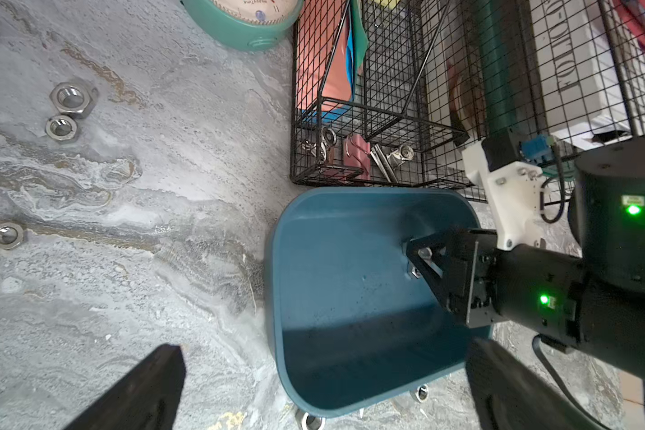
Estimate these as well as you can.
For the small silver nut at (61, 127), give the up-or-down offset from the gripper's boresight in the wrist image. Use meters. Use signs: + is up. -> +0.017
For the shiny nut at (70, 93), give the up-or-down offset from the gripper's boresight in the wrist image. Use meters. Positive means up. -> +0.038
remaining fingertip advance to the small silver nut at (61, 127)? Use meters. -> 0.164
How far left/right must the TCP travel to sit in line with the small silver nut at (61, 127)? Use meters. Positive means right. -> -0.204
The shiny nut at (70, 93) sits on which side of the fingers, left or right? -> left
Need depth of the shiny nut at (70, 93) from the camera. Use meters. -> 0.235
